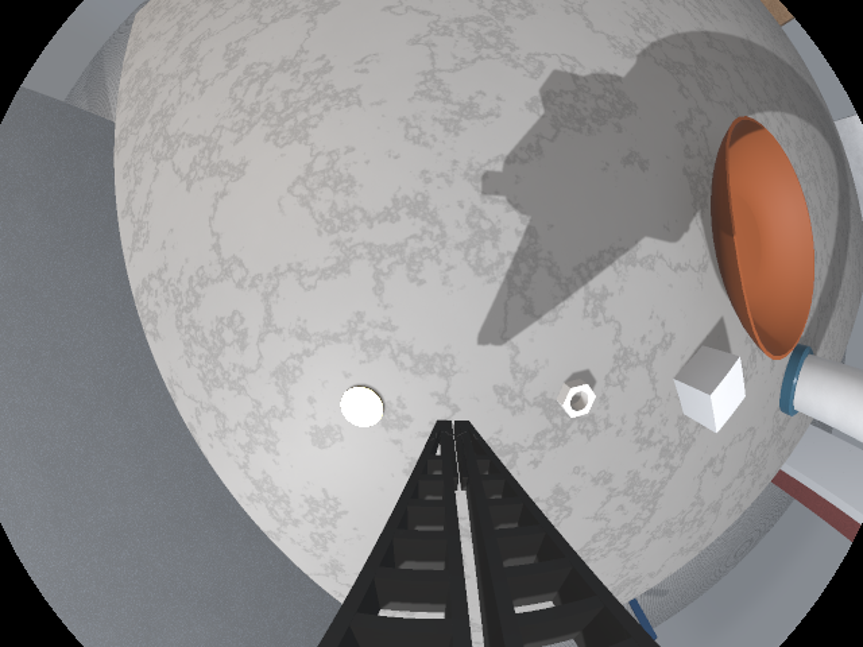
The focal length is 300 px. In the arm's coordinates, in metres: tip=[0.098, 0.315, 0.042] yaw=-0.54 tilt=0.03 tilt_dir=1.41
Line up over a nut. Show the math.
Nut: pixel (581, 402)
Where the gripper would land: (448, 387)
Gap right in the image ≈ 0.082 m
Gap up in the image ≈ -0.008 m
Image right, in the arm's axes = (cos(yaw), sin(yaw)) = (cos(-0.54), sin(-0.54)) = (0.858, -0.514)
Image up, in the arm's axes = (-sin(yaw), cos(yaw)) = (0.514, 0.858)
Move = gap right × image right + gap up × image up = 0.082 × (0.858, -0.514) + (-0.008) × (0.514, 0.858) = (0.066, -0.049) m
Target = tip + move = (0.098, 0.315) + (0.066, -0.049) = (0.164, 0.266) m
Distance to move = √(0.066² + (-0.049)²) = 0.082 m
Lined up already (within 0.02 m)? 0.082 ≥ 0.02, so no
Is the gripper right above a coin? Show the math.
Coin: pixel (362, 406)
Where the gripper would land: (448, 387)
Gap right in the image ≈ -0.049 m
Gap up in the image ≈ -0.013 m
Image right, in the arm's axes = (cos(yaw), sin(yaw)) = (cos(-0.54), sin(-0.54)) = (0.858, -0.514)
Image up, in the arm's axes = (-sin(yaw), cos(yaw)) = (0.514, 0.858)
Move = gap right × image right + gap up × image up = -0.049 × (0.858, -0.514) + (-0.013) × (0.514, 0.858) = (-0.049, 0.014) m
Target = tip + move = (0.098, 0.315) + (-0.049, 0.014) = (0.049, 0.329) m
Distance to move = √((-0.049)² + 0.014²) = 0.051 m
Lined up (within 0.02 m)? 0.051 ≥ 0.02, so no
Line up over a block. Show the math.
Block: pixel (711, 387)
Where the gripper would land: (448, 387)
Gap right in the image ≈ 0.170 m
Gap up in the image ≈ 0.005 m
Image right, in the arm's axes = (cos(yaw), sin(yaw)) = (cos(-0.54), sin(-0.54)) = (0.858, -0.514)
Image up, in the arm's axes = (-sin(yaw), cos(yaw)) = (0.514, 0.858)
Move = gap right × image right + gap up × image up = 0.170 × (0.858, -0.514) + 0.005 × (0.514, 0.858) = (0.148, -0.083) m
Target = tip + move = (0.098, 0.315) + (0.148, -0.083) = (0.246, 0.232) m
Distance to move = √(0.148² + (-0.083)²) = 0.170 m
Lined up already (within 0.02 m)? 0.170 ≥ 0.02, so no
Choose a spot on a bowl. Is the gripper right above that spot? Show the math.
Bowl: pixel (750, 239)
Where the gripper would land: (448, 387)
Gap right in the image ≈ 0.264 m
Gap up in the image ≈ 0.118 m
Image right, in the arm's axes = (cos(yaw), sin(yaw)) = (cos(-0.54), sin(-0.54)) = (0.858, -0.514)
Image up, in the arm's axes = (-sin(yaw), cos(yaw)) = (0.514, 0.858)
Move = gap right × image right + gap up × image up = 0.264 × (0.858, -0.514) + 0.118 × (0.514, 0.858) = (0.287, -0.034) m
Target = tip + move = (0.098, 0.315) + (0.287, -0.034) = (0.385, 0.281) m
Distance to move = √(0.287² + (-0.034)²) = 0.289 m
Lined up (within 0.02 m)? 0.289 ≥ 0.02, so no
